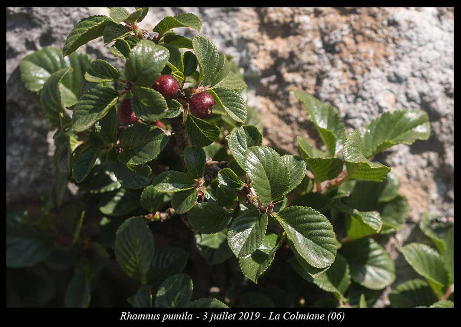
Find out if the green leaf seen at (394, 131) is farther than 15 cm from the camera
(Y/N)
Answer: Y.
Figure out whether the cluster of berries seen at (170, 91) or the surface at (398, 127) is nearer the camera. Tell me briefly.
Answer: The cluster of berries seen at (170, 91) is in front.
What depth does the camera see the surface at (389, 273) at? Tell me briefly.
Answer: 25.9 cm.
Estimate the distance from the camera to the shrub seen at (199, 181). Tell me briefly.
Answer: Roughly 21.7 cm.
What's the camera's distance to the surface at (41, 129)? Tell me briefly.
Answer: It's roughly 27.7 cm from the lens.
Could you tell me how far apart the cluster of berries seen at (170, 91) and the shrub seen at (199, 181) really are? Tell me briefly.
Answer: Around 3.6 cm, point to point.
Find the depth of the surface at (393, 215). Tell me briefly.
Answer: Estimated at 26.6 cm.
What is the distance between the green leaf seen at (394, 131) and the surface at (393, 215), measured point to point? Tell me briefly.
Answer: approx 4.0 cm
